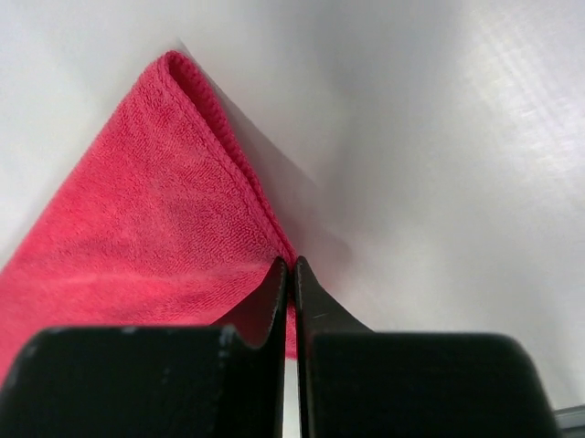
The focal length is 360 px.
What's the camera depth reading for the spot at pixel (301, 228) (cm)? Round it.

Roughly 18 centimeters from the viewpoint.

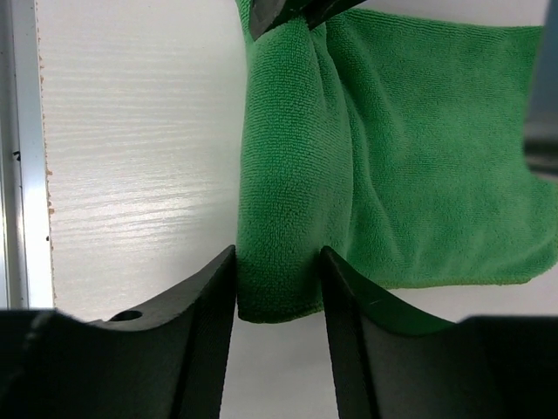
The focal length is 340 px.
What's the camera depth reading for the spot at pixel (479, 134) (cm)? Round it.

Roughly 21 centimeters from the viewpoint.

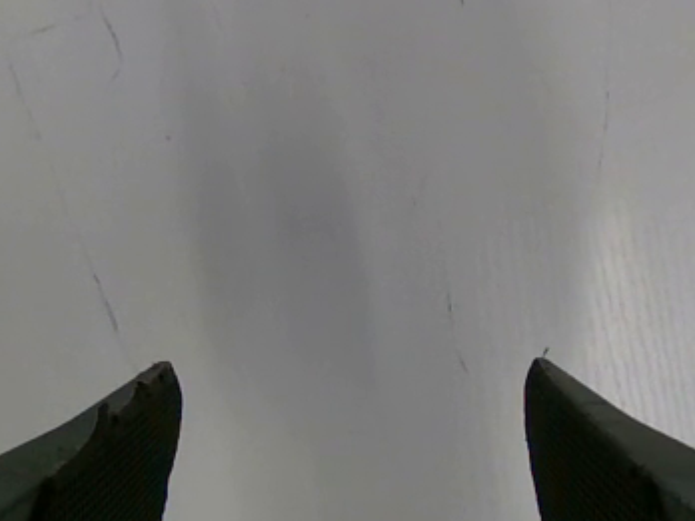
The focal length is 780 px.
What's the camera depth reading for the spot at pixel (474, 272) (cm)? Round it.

Roughly 25 centimeters from the viewpoint.

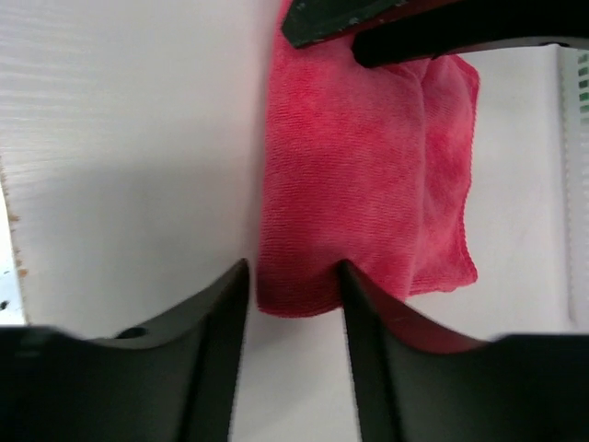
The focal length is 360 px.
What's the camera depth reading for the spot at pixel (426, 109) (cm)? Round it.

Roughly 20 centimeters from the viewpoint.

